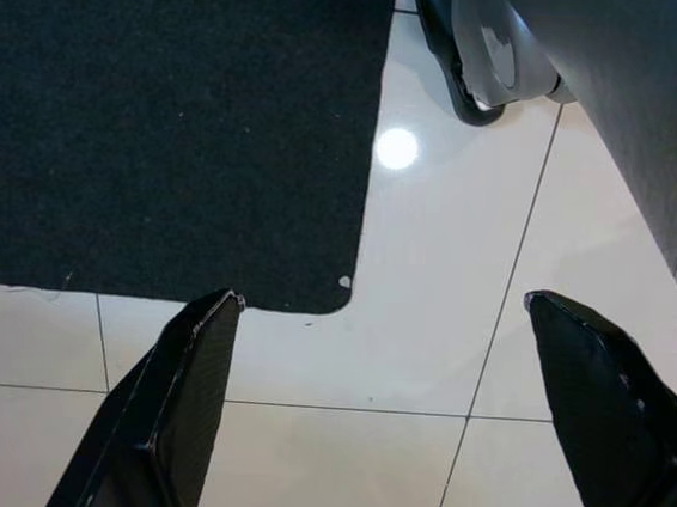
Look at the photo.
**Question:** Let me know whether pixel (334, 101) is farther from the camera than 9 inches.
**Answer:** yes

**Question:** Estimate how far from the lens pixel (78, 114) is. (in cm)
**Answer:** 57.4 centimetres

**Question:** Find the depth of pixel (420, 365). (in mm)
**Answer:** 752 millimetres

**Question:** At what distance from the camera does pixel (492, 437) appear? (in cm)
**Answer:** 82.1 centimetres

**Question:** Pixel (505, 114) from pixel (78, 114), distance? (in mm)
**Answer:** 511 millimetres

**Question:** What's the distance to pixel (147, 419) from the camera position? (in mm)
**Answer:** 71 millimetres

